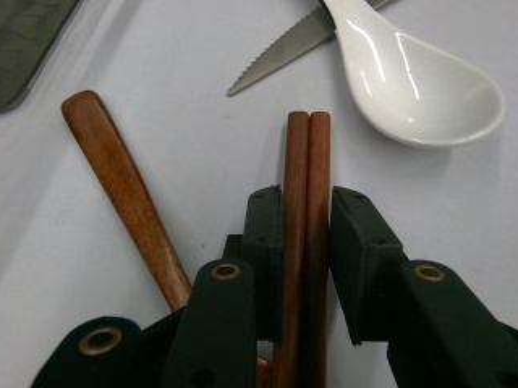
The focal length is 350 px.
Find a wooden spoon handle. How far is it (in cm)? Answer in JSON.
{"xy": [122, 189], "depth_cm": 12.6}
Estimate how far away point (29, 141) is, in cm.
14.3
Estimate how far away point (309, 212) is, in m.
0.098
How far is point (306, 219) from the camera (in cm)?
9.8
